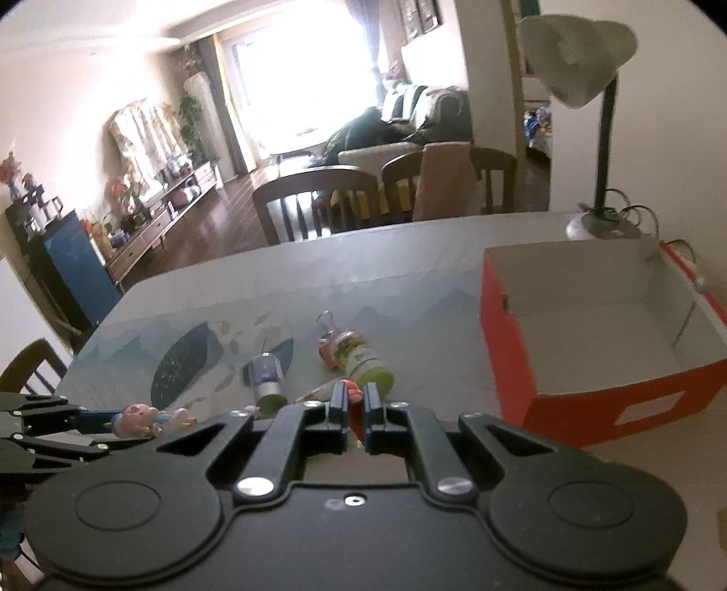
### Measure the red box at (585,337) to the green-capped bottle at (363,358), straight line. Give it in cm.
27.2 centimeters.

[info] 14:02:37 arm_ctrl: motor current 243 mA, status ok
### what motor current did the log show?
243 mA

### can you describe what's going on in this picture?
a black gripper is reaching over a table with a couple of small containers, an open red and white box and a lamp on it. behind the table there are wooden chairs and a living area with a bright window. another dark gripper at the left edge seems to be near a small pink figure.

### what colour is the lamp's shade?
white or off-white

### For this image, determine the depth of pixel (538,469). Give it in cm.
5.7 centimeters.

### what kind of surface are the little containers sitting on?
a dining table

